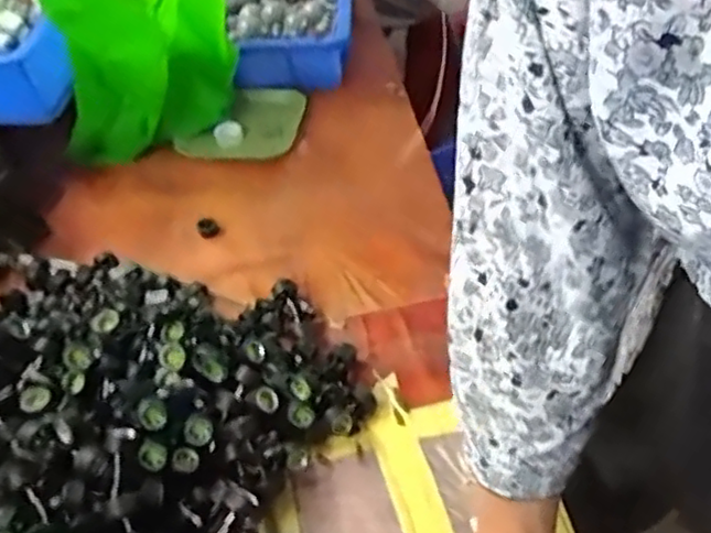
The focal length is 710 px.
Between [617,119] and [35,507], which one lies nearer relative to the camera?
[617,119]

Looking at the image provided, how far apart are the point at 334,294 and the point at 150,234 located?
21.2cm

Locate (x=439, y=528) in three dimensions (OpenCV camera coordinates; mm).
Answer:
(62, 192, 500)

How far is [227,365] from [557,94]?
1.190 ft

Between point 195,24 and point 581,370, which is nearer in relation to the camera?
point 581,370

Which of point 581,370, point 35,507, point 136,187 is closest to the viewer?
point 581,370

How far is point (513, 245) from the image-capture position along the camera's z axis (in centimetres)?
33.8

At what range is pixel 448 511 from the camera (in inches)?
19.88

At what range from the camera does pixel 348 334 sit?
65.4 centimetres

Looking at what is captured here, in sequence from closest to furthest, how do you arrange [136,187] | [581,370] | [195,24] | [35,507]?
[581,370] → [35,507] → [195,24] → [136,187]

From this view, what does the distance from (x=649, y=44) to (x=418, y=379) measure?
0.41 meters

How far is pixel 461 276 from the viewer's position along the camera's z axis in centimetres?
36.6

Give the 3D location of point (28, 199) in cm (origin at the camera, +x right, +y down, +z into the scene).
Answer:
(-34.0, -6.5, 82.1)

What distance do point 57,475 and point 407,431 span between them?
0.820ft

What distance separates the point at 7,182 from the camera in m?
0.78

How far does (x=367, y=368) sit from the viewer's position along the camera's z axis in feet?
2.01

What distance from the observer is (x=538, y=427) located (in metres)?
0.37

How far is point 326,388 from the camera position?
570 millimetres

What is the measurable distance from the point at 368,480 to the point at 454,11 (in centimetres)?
117.2

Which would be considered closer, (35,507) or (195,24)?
(35,507)

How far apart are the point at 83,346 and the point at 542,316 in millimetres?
383

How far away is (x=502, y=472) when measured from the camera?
37.8 cm

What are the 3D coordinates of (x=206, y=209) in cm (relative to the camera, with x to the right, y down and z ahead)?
(-15.2, -5.6, 79.3)
